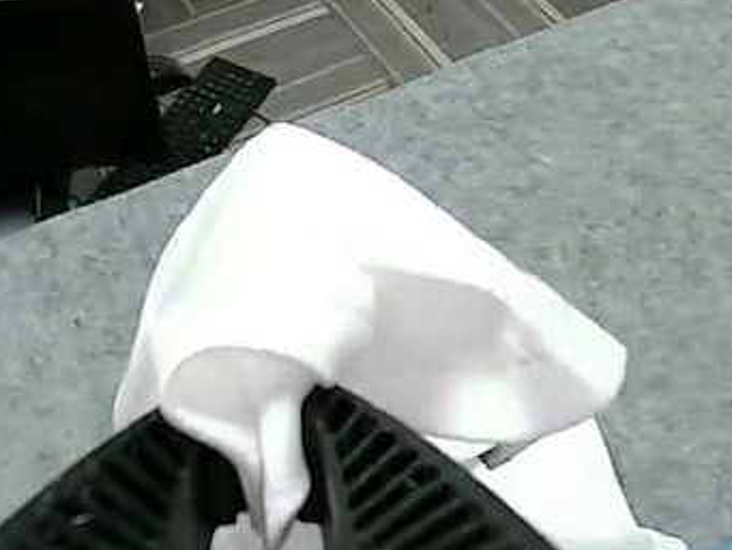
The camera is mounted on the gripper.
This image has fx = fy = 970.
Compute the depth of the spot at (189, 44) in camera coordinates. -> About 168 centimeters.
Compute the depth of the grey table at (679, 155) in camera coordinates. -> About 52 centimeters.
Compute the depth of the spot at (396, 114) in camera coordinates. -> About 56 centimeters.
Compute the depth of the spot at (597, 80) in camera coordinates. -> About 56 centimeters.
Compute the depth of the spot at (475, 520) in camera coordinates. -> About 10 centimeters.
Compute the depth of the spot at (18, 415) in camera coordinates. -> About 47 centimeters.
